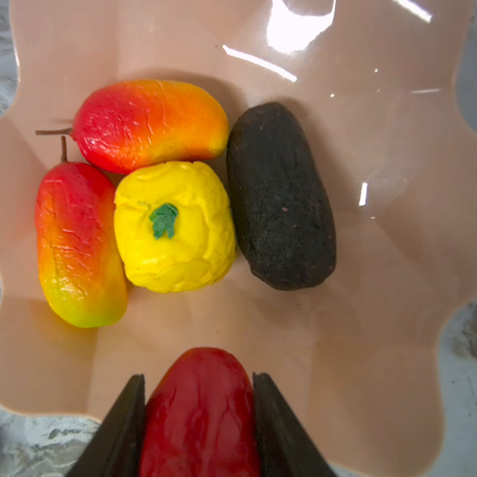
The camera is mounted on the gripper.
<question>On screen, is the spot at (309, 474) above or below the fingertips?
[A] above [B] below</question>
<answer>B</answer>
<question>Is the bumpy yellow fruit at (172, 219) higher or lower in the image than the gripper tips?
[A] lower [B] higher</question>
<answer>B</answer>
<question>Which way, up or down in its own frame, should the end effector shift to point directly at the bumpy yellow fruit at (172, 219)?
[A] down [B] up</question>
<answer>B</answer>
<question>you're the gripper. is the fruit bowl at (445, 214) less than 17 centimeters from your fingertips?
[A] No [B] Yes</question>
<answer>B</answer>
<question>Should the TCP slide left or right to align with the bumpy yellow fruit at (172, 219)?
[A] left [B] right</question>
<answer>A</answer>
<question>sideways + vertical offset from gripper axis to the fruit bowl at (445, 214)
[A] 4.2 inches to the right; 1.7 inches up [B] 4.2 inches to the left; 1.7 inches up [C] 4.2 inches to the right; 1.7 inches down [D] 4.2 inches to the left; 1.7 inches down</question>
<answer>A</answer>
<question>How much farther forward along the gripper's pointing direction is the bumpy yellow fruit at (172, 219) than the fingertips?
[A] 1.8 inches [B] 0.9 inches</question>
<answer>A</answer>
